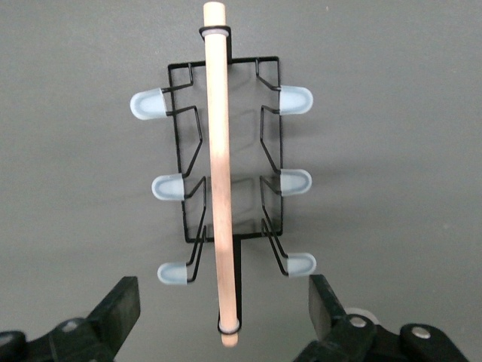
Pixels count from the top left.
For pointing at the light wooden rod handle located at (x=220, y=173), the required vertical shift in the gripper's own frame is up.
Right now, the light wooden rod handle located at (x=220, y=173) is 8 cm from the gripper tips.
